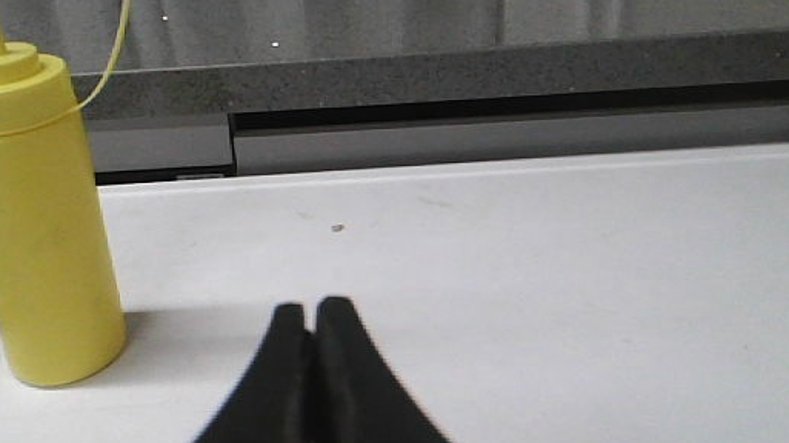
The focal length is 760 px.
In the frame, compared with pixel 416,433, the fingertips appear higher.
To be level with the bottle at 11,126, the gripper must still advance 220 millimetres.
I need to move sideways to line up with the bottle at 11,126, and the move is 137 millimetres left.
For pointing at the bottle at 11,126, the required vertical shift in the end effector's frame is down.
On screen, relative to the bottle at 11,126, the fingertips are lower.
